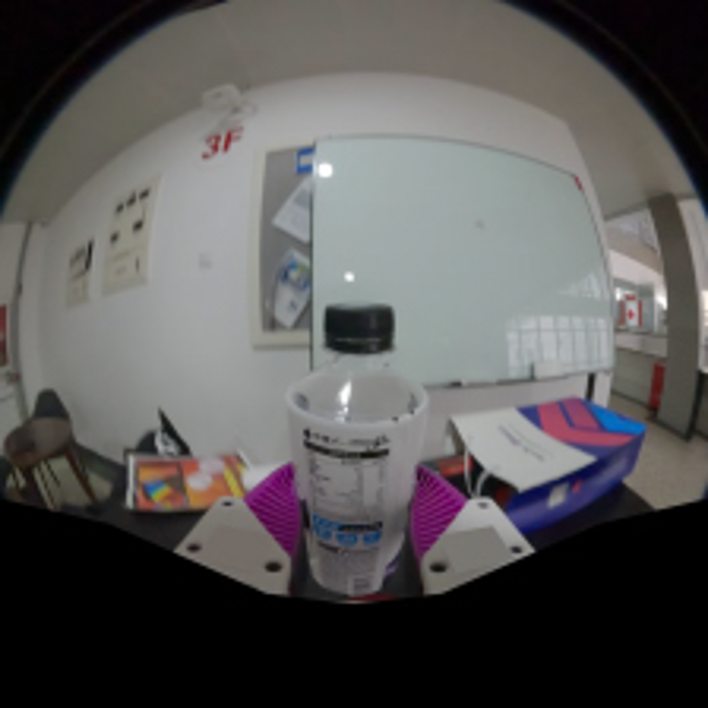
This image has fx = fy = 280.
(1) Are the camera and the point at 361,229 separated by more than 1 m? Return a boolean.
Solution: False
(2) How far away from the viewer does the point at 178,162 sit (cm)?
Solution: 109.9 cm or so.
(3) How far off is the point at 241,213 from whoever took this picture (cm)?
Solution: Somewhere near 115.3 cm.
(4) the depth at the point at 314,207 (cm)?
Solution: I'd say 78.0 cm.
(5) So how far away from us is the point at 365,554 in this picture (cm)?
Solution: Looks like 10.7 cm.
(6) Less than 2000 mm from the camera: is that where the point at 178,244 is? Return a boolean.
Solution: True
